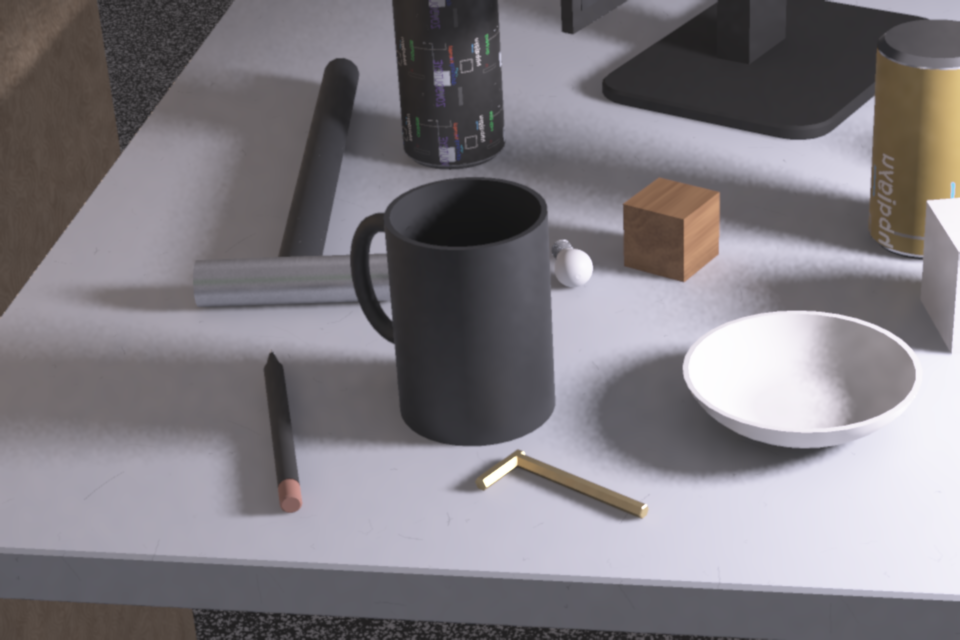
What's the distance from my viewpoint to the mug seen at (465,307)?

About 3.0 ft.

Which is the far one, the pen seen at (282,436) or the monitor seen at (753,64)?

The more distant is the monitor.

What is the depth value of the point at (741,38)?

Around 4.4 ft.

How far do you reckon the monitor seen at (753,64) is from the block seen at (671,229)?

It's about 1.0 ft.

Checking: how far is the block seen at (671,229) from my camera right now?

3.6 ft, roughly.

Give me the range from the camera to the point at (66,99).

Depth: 5.5 ft.

